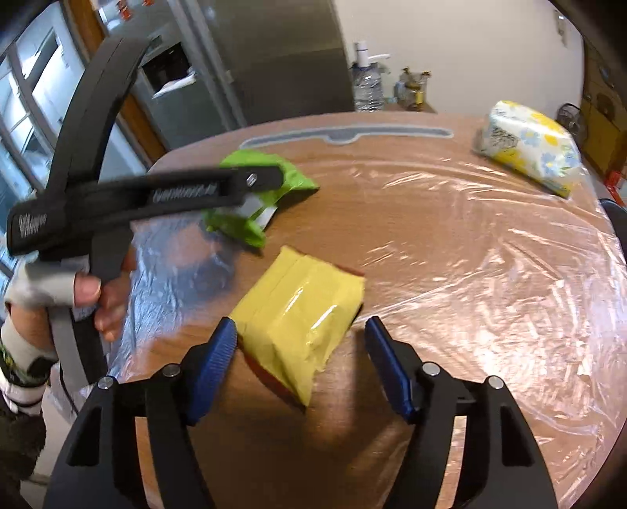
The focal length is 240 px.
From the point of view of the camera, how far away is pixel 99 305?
0.344 ft

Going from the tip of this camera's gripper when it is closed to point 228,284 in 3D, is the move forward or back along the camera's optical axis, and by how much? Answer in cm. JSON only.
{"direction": "forward", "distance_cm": 3.7}

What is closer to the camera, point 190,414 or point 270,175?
point 190,414

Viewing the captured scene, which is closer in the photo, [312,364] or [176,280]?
[312,364]

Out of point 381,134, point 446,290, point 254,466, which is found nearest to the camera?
point 254,466

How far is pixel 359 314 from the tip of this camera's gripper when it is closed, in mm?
33

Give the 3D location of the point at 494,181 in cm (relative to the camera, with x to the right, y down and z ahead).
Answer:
(17.8, -7.6, 16.0)

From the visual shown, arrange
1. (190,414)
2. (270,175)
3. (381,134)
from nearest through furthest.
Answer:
(190,414)
(270,175)
(381,134)

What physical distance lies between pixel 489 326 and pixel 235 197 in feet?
0.503

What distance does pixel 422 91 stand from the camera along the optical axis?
970mm

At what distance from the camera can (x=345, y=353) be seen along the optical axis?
0.122 metres

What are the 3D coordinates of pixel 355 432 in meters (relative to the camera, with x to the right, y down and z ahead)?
(0.027, 0.084, 0.097)

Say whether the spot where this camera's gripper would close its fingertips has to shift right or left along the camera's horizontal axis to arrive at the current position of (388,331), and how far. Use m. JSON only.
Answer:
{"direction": "right", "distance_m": 0.047}

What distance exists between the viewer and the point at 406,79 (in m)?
1.008

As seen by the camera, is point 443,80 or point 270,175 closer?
point 270,175

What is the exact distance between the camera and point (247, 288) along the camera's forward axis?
16.0 cm

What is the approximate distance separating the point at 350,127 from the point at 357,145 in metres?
0.048

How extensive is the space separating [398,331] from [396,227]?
74mm

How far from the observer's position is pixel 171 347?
14.8cm

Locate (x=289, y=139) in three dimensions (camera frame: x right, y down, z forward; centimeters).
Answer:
(-1.6, -15.2, 26.6)

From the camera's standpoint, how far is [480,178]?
0.543 ft

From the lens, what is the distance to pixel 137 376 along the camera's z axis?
0.139 m

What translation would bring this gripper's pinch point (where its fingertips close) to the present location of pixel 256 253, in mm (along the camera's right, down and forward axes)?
(-35, -44, 46)

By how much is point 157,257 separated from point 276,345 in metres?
0.164

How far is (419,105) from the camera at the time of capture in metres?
1.024

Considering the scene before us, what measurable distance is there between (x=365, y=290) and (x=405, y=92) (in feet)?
4.660

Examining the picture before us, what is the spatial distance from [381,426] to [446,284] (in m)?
0.090
